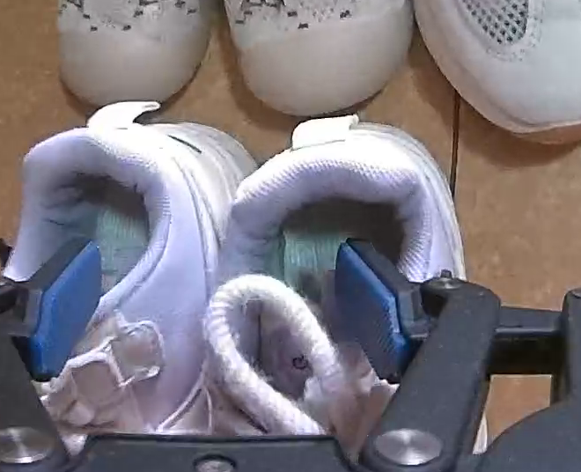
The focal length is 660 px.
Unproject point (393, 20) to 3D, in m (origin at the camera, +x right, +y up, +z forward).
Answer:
(0.033, 0.065, 0.192)

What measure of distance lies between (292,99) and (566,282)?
10.1 centimetres

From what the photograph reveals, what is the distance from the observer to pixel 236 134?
214 millimetres

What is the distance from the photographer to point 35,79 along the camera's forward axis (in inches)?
9.28

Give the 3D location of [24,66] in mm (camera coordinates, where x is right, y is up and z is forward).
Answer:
(-105, 65, 238)

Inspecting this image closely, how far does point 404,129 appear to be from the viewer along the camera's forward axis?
0.198 metres

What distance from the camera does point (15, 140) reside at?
237 mm

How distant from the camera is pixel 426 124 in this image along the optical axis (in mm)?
196

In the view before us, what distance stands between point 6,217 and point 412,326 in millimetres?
190

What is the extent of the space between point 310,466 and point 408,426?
12mm

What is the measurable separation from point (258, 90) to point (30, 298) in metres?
0.127

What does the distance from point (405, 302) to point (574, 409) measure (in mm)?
39

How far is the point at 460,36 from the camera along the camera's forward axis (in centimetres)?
17.9

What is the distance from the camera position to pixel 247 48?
0.202 metres

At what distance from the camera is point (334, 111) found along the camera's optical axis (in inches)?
8.01

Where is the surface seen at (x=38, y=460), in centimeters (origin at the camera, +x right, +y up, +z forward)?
(-2.3, -2.2, 5.7)

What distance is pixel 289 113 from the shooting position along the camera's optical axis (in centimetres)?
20.6
